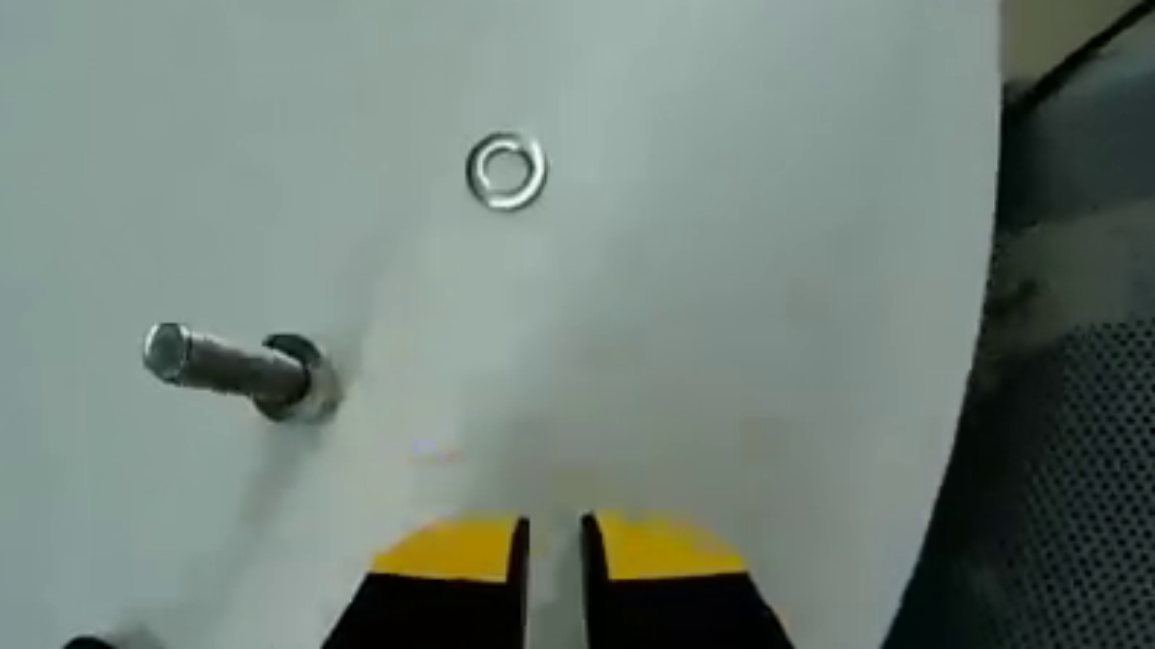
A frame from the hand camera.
Is the washer located up or down from the stud, as seen in the picture?
up

Compared with the stud, which side is the washer on in the image, left or right?
right

Is the washer broader than 1 cm? Answer yes or no.
yes

The stud is fixed in place. Closer to the camera or farther from it: which way does the washer have to go to reach it?
closer

